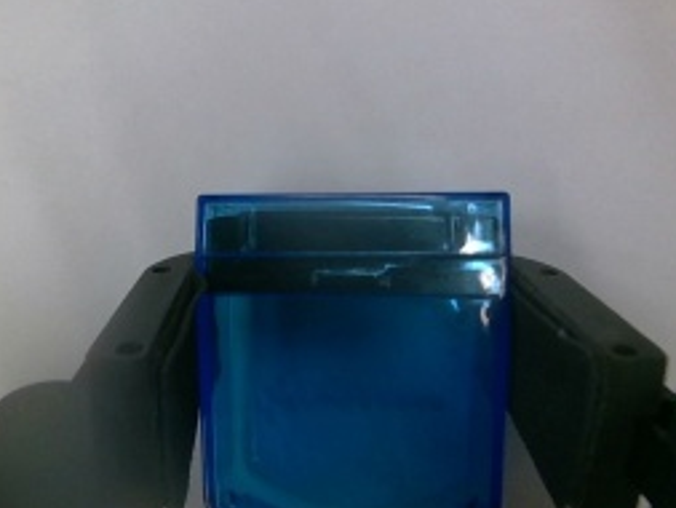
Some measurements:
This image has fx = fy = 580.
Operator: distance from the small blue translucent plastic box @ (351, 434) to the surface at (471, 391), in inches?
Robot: Approximately 0.7 inches
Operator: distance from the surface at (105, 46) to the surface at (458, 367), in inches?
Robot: Approximately 4.1 inches
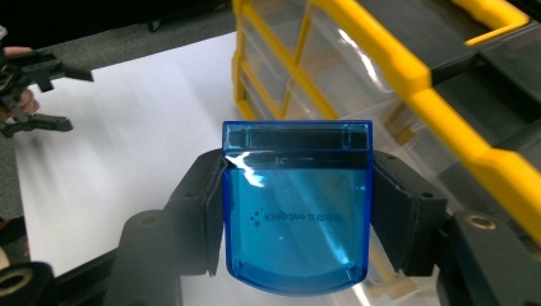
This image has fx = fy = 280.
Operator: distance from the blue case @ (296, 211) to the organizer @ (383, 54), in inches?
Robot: Approximately 5.8 inches
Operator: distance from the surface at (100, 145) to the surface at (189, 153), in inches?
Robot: Approximately 5.9 inches
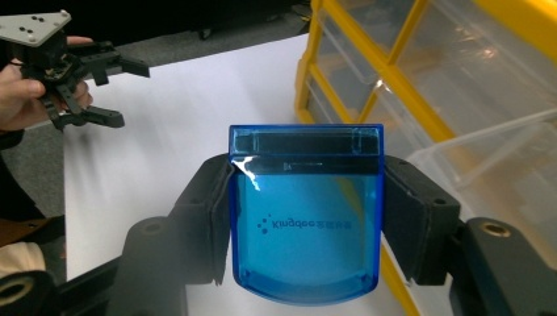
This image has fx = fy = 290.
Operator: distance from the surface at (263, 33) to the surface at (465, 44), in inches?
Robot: Approximately 67.9 inches
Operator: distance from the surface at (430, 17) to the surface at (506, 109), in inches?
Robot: Approximately 3.4 inches
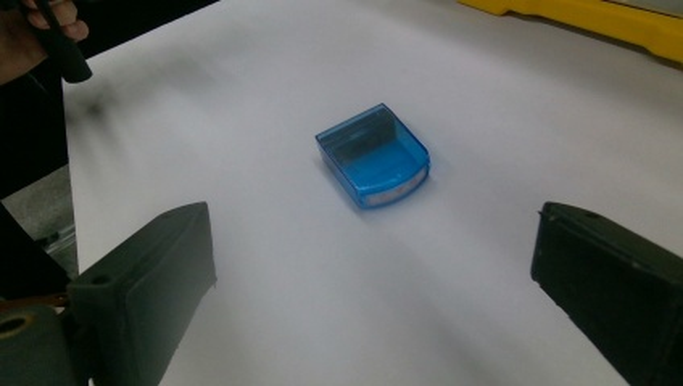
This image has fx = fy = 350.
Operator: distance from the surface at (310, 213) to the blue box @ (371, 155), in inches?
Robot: Approximately 2.0 inches
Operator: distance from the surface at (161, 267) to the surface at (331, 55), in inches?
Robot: Approximately 11.1 inches
